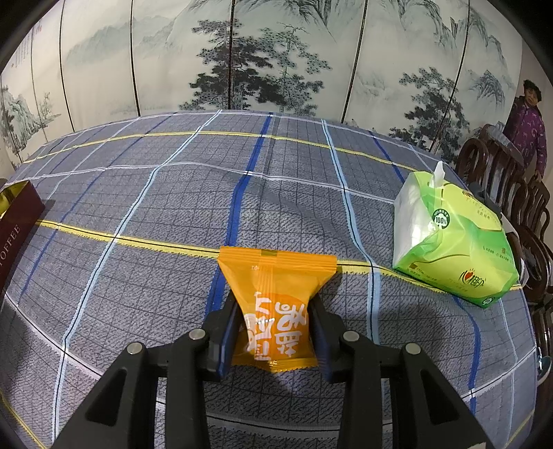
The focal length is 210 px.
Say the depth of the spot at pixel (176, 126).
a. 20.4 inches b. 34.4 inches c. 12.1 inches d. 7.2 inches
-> c.
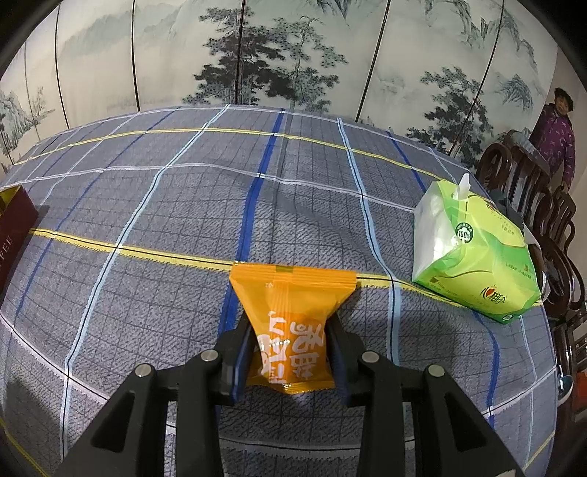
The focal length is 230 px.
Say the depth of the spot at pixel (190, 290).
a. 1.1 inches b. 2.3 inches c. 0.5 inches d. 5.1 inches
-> d.
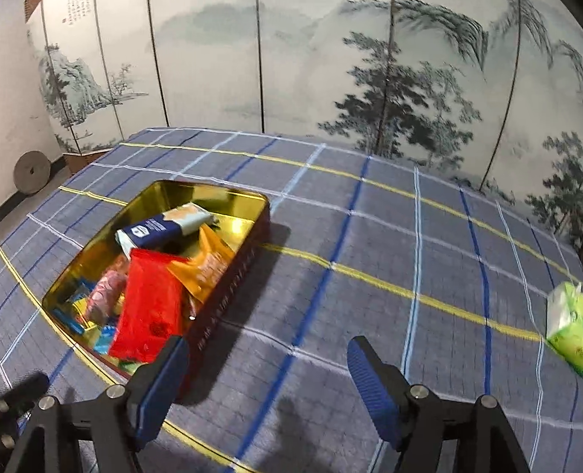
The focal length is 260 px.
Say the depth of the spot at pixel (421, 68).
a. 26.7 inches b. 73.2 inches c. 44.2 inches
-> a.
